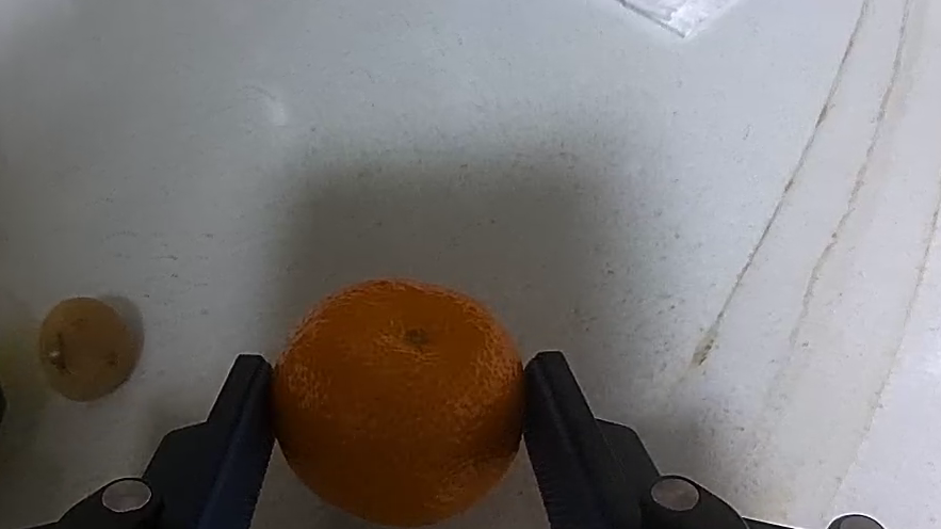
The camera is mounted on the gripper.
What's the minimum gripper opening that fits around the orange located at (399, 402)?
4.3 cm
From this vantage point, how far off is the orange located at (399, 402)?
10.0 cm
